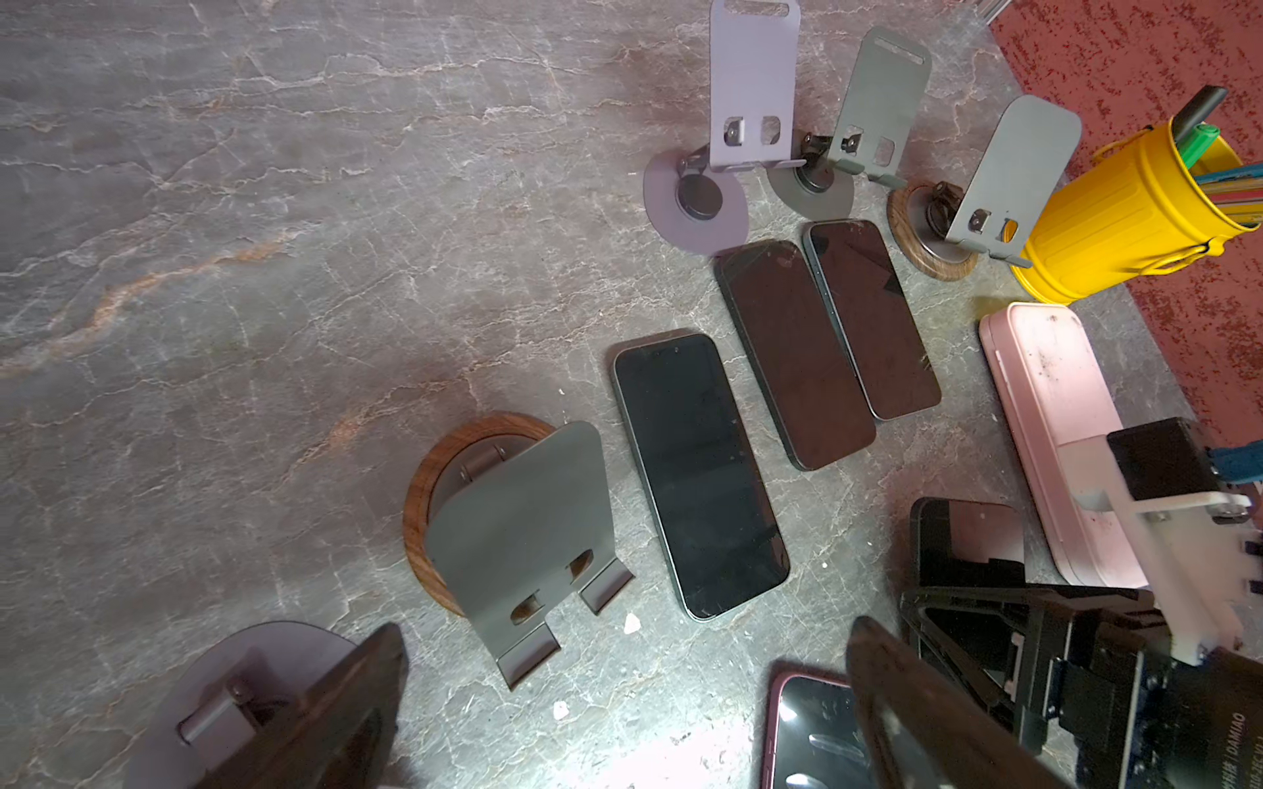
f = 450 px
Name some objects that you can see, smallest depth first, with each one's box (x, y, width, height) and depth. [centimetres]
- gray metal phone stand: [423, 421, 210, 267], 15.6 cm
- gray metal phone stand: [124, 622, 231, 167], 16.6 cm
- red smartphone: [761, 669, 115, 120], 23.2 cm
- black smartphone: [612, 333, 178, 288], 24.8 cm
- black smartphone: [909, 497, 116, 90], 26.5 cm
- black smartphone: [715, 241, 161, 229], 29.7 cm
- gray metal phone stand: [767, 27, 164, 194], 29.9 cm
- gray metal phone stand: [643, 0, 159, 255], 31.4 cm
- yellow bucket pen holder: [1012, 122, 245, 182], 33.1 cm
- pink pencil case: [979, 303, 168, 285], 33.4 cm
- black smartphone: [803, 220, 138, 200], 33.6 cm
- gray metal phone stand: [887, 95, 194, 186], 37.6 cm

